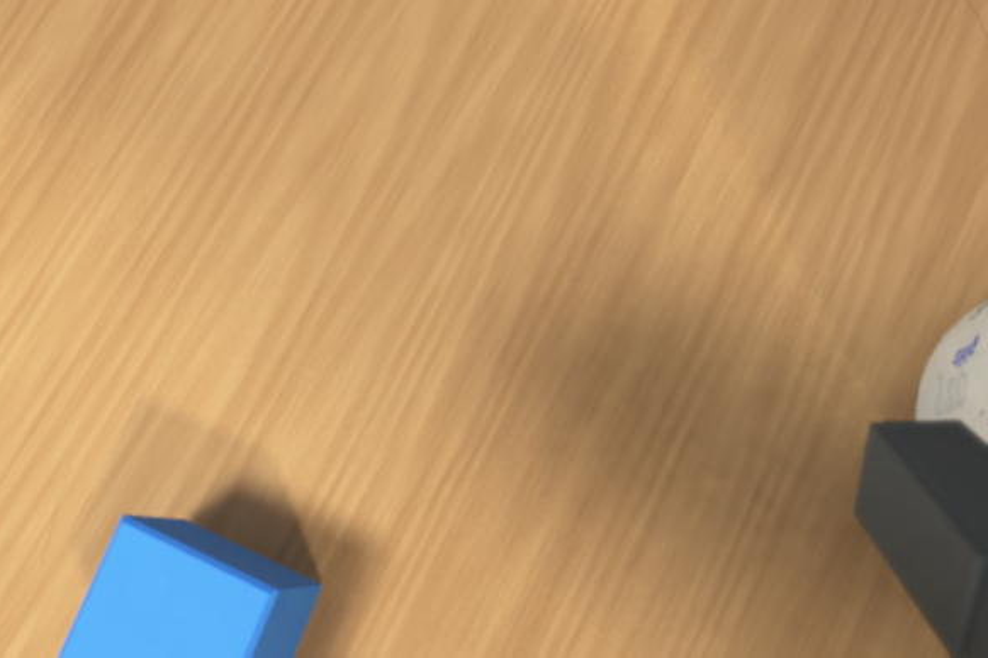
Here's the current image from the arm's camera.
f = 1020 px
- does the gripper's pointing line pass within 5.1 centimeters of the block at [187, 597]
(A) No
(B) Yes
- A
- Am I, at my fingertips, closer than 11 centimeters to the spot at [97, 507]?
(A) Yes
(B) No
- B
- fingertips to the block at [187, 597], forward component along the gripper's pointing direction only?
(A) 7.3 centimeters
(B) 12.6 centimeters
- A
